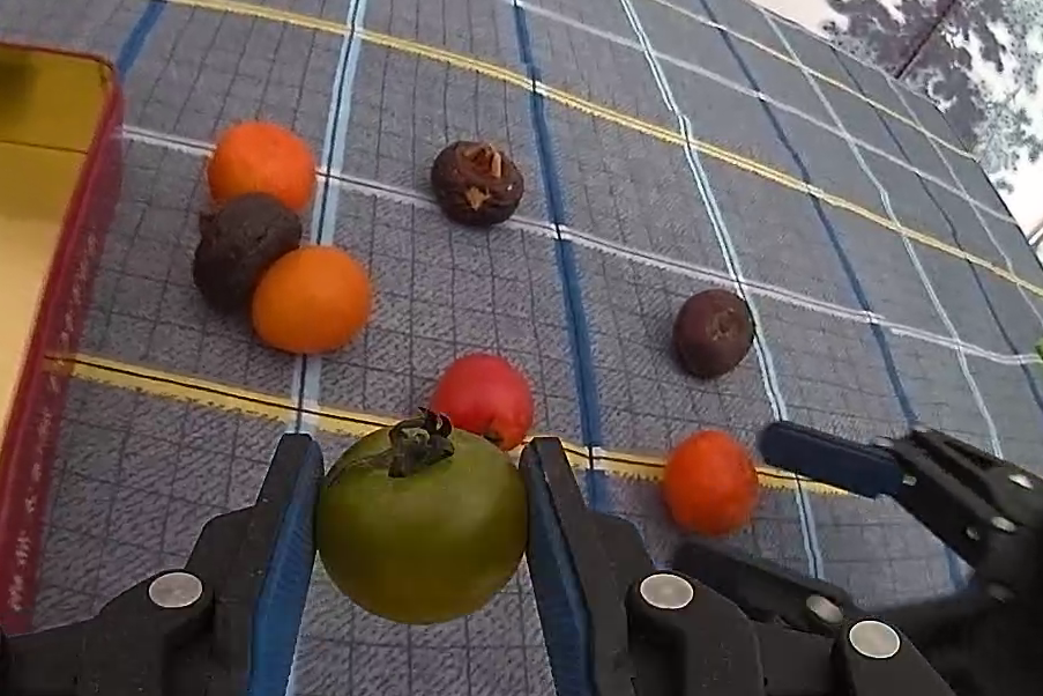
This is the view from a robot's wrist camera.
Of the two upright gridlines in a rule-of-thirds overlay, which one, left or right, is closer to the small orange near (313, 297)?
left
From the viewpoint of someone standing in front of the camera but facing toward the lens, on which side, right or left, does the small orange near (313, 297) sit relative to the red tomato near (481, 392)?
right
